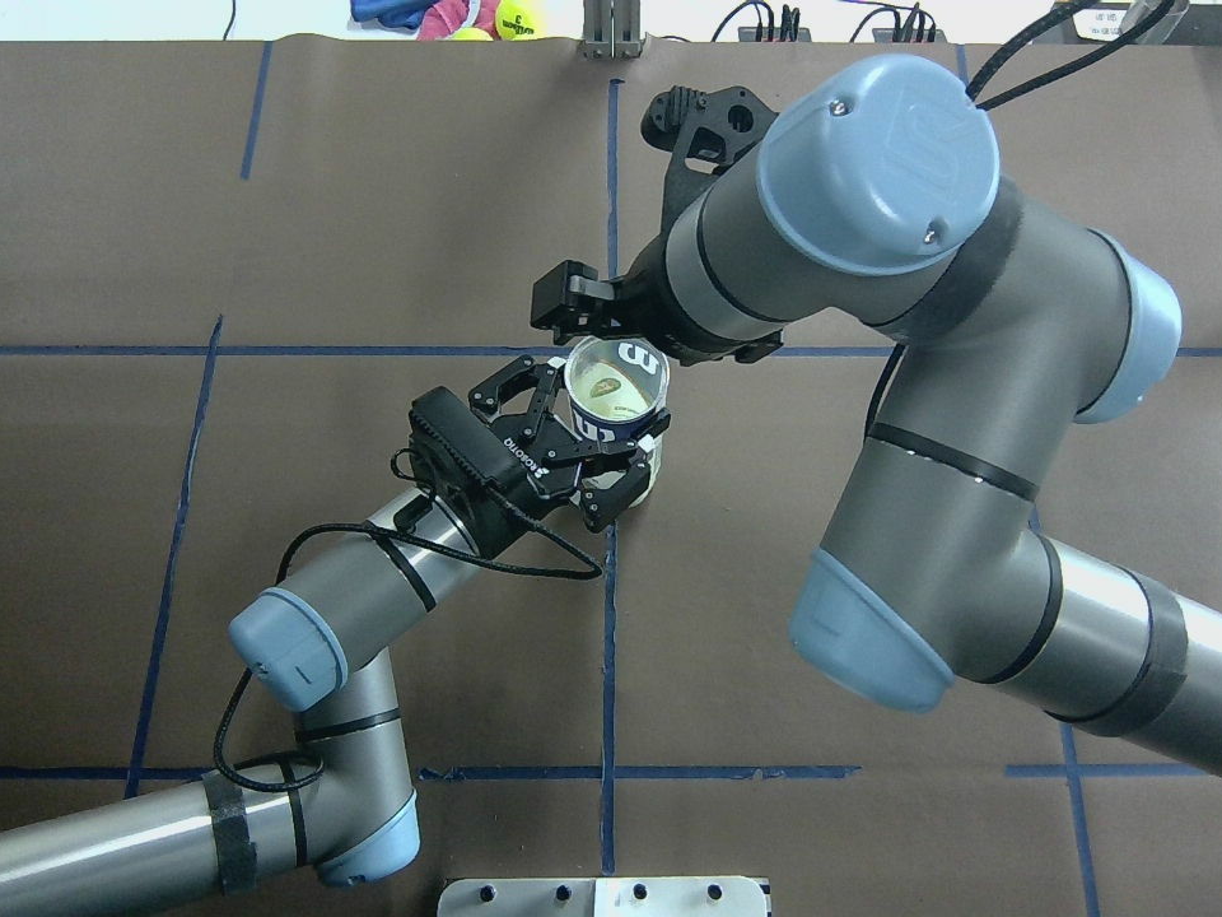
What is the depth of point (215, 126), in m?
0.99
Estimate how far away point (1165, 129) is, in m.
1.00
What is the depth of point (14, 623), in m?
0.79
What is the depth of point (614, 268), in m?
0.93
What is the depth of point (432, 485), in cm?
57.8
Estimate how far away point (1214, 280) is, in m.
0.93
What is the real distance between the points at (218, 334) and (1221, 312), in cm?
102.5
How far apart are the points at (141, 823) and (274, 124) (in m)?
0.74
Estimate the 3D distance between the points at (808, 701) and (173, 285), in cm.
75.7
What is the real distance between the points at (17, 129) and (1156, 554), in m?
1.26
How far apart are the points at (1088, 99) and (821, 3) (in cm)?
38.4
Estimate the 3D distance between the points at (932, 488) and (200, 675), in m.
0.68
